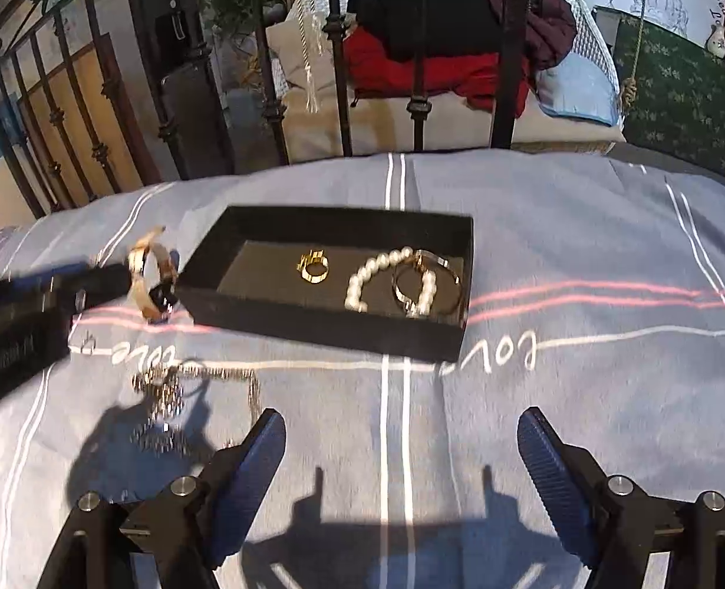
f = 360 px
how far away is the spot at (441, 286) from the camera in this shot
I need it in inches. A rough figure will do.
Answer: 10
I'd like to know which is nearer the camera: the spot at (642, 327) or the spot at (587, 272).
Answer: spot at (642, 327)
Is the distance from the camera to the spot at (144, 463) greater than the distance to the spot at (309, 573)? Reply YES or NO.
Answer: YES
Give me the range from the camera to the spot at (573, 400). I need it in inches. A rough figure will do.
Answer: 7
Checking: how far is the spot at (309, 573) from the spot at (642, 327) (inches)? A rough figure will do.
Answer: 10
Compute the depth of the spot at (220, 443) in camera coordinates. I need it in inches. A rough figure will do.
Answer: 8
